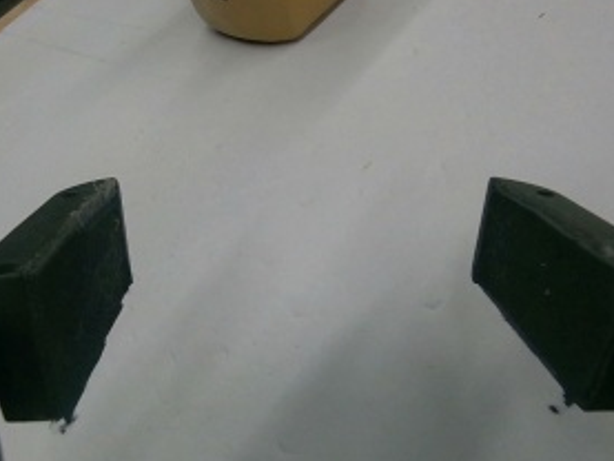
Looking at the spot at pixel 107,417 and the spot at pixel 590,342, the camera sits closer to the spot at pixel 590,342.
Looking at the spot at pixel 98,136 and the spot at pixel 29,324, the camera sits closer to the spot at pixel 29,324.
Looking at the spot at pixel 162,428 and the spot at pixel 384,169, the camera sits closer to the spot at pixel 162,428.
The estimated depth of the spot at pixel 351,140 from the camera is 0.169 m.
